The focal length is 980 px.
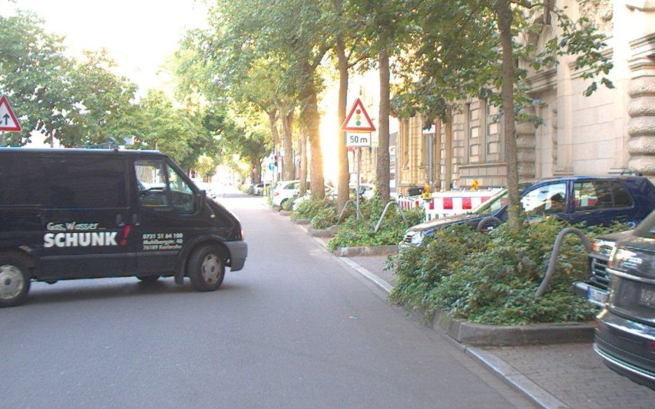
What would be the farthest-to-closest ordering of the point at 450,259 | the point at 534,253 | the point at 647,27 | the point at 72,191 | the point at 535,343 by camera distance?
the point at 647,27 → the point at 72,191 → the point at 450,259 → the point at 534,253 → the point at 535,343

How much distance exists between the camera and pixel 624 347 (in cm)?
590

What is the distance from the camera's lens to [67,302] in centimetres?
1305

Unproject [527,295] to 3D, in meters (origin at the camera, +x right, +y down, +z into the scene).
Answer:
(1.99, 0.87, 9.94)

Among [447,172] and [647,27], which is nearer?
[647,27]

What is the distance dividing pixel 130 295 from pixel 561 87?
1556cm

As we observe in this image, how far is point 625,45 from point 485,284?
12771 millimetres

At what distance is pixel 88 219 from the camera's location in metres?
13.0

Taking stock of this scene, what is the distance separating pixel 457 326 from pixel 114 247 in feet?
16.9

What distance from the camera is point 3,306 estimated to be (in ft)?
40.6

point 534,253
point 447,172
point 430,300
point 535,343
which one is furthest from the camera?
point 447,172

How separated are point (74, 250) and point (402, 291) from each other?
4334 millimetres

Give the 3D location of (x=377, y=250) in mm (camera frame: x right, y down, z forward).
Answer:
(1038, 917, 20846)

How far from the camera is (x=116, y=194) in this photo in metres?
13.1

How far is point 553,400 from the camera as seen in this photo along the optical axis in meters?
7.36

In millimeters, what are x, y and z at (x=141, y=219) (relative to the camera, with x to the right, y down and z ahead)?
(-2543, 201, 13336)

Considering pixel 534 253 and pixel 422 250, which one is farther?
pixel 422 250

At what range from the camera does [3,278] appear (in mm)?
12294

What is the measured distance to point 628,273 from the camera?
6086 millimetres

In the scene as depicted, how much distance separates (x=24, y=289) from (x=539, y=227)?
21.7 ft

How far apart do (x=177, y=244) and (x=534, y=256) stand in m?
5.25

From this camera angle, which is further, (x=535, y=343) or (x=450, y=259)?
(x=450, y=259)

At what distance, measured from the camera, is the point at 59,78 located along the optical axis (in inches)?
1129
